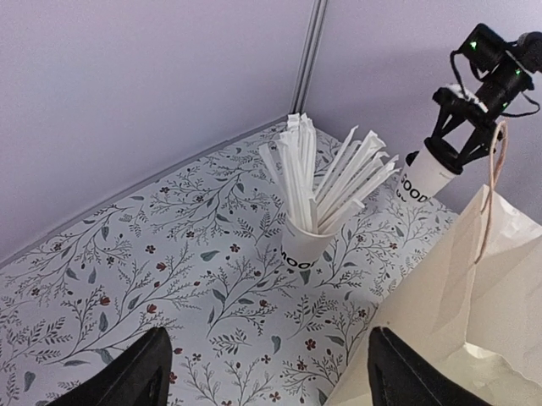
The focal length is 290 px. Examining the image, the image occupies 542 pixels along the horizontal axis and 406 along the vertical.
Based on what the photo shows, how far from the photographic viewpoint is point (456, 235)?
10.13 inches

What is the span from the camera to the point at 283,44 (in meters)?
0.688

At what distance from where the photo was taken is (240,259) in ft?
1.525

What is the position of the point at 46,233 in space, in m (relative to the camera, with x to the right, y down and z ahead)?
(-0.405, 0.062, 0.417)

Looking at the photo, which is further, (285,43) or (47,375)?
(285,43)

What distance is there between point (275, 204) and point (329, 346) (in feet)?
0.961

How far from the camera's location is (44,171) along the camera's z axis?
0.373m

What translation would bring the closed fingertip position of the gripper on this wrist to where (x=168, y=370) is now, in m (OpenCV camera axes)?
(-0.037, 0.012, -0.004)

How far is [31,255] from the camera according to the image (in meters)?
0.377

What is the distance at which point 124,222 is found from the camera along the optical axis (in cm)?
47.2

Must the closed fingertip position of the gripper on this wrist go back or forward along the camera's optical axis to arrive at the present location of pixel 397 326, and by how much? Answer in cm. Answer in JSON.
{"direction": "forward", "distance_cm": 17.7}

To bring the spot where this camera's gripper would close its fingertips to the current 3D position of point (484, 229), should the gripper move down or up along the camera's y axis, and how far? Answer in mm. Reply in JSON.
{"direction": "up", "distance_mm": 24}

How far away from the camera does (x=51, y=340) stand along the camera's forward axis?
0.294m

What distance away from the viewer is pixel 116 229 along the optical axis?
45.8 cm

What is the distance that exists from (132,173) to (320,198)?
1.228 feet

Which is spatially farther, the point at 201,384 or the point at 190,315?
the point at 190,315

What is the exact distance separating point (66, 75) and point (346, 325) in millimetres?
568

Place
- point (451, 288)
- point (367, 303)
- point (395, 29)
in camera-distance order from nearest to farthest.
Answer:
point (451, 288) → point (367, 303) → point (395, 29)

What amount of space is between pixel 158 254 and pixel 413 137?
69.2 centimetres

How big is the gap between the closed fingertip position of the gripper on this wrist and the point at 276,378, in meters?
0.300

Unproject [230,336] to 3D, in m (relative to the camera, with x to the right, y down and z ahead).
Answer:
(-0.052, 0.189, 0.366)

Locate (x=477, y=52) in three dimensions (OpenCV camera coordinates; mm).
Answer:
(330, -232, 333)

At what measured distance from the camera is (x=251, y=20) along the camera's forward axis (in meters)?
0.556

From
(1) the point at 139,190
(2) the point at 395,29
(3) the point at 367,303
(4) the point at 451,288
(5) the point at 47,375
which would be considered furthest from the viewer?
(2) the point at 395,29

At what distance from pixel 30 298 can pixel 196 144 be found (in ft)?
1.553

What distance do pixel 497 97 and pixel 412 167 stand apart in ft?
0.656

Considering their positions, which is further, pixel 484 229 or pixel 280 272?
pixel 280 272
